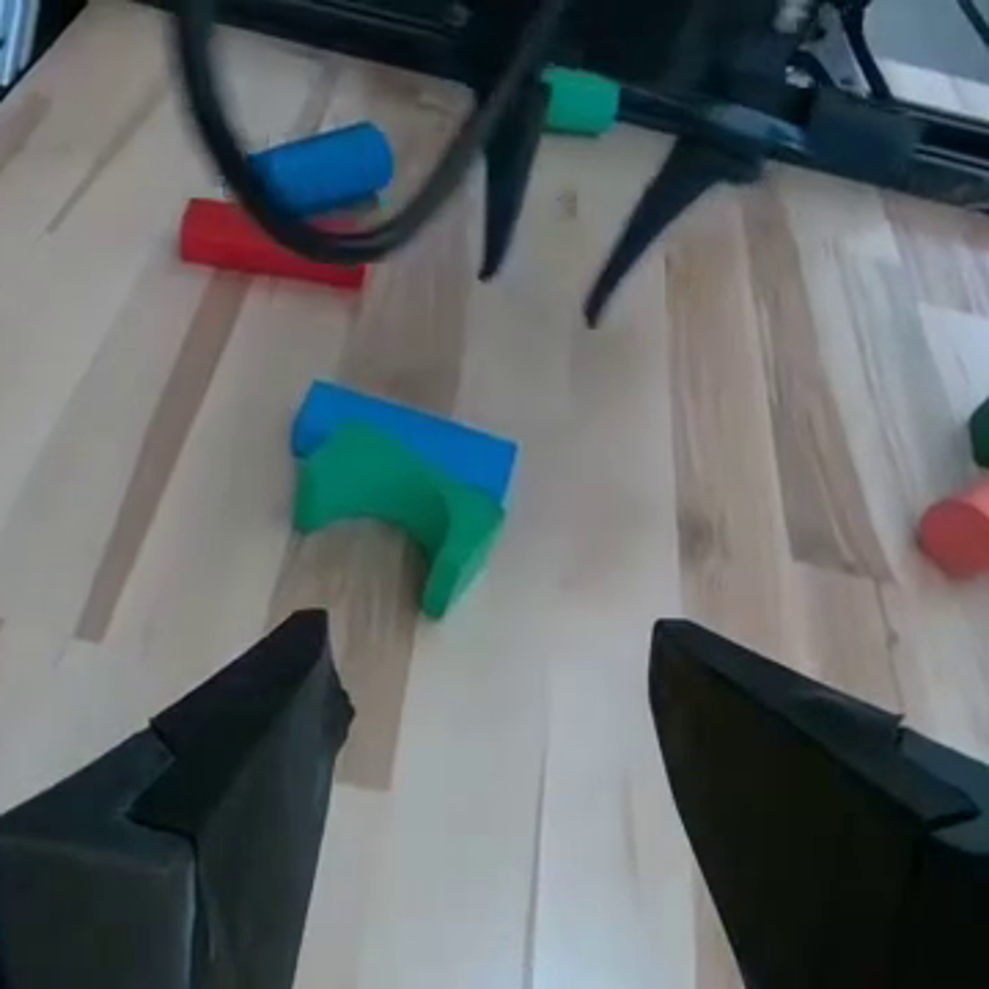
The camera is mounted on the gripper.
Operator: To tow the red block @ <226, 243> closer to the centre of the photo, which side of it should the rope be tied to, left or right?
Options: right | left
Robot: right
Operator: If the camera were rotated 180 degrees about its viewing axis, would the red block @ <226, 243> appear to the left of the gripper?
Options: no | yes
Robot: no
